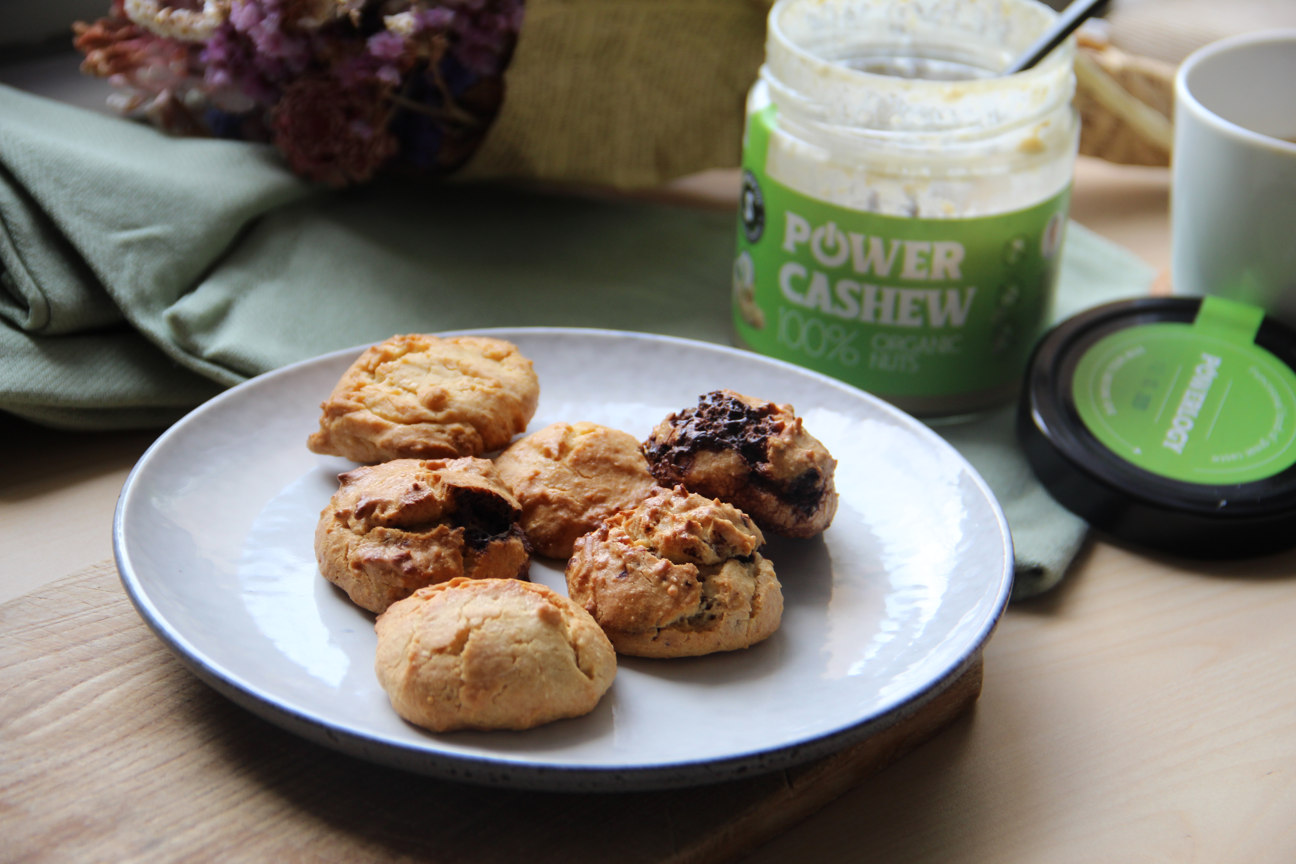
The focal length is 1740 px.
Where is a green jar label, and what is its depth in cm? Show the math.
Position in the image: (889, 285)
Edge pixels: (736, 259), (1047, 316)
Apparent size = √((1047 - 736)² + (316 - 259)²) = 316 px
Physical size ≈ 9.2 cm
Depth = focal length × physical size / apparent size = 1740 × 9.2 / 316 = 50.7 cm
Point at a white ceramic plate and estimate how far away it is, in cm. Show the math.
Position in the image: (652, 711)
Edge pixels: (121, 562), (1008, 588)
Apparent size = √((1008 - 121)² + (588 - 562)²) = 887 px
Physical size ≈ 21.2 cm
Depth = focal length × physical size / apparent size = 1740 × 21.2 / 887 = 41.6 cm
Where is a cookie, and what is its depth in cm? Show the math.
Position in the image: (490, 657)
Edge pixels: (379, 652), (614, 659)
Apparent size = √((614 - 379)² + (659 - 652)²) = 235 px
Physical size ≈ 5.1 cm
Depth = focal length × physical size / apparent size = 1740 × 5.1 / 235 = 37.8 cm
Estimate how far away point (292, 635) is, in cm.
40.0
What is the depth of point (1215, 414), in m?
0.491
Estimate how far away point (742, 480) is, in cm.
42.5
